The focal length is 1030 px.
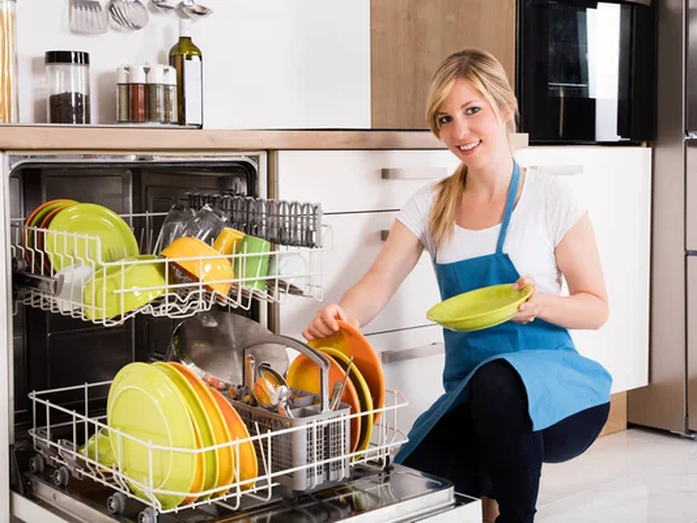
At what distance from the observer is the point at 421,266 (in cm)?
229

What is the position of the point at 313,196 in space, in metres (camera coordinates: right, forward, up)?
(-0.07, 2.05, 0.13)

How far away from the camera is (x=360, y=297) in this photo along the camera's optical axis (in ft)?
6.61

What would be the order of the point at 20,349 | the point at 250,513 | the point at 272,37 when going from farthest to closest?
the point at 272,37 → the point at 20,349 → the point at 250,513

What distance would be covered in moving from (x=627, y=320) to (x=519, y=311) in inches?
45.5

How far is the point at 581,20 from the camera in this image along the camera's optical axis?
108 inches

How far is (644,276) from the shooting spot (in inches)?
115

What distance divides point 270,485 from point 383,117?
67.1 inches

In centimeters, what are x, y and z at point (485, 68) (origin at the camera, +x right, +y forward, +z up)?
(27, 205, 38)

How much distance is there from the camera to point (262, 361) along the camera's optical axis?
1806mm

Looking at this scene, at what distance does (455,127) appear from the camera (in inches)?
80.3

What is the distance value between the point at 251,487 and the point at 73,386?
0.57 m

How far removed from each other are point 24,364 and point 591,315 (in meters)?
1.08

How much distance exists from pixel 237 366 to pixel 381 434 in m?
0.33

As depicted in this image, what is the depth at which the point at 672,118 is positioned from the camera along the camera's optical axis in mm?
2888

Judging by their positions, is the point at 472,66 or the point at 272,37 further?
the point at 272,37

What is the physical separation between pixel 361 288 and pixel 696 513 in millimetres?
968

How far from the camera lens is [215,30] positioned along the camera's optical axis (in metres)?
2.50

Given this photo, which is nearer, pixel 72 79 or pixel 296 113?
pixel 72 79

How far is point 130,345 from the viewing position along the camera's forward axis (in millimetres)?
2121

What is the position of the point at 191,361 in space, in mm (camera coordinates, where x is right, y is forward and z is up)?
(-280, 1842, -179)

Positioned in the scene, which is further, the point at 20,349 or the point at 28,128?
the point at 20,349

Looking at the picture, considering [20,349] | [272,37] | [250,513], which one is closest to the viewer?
[250,513]
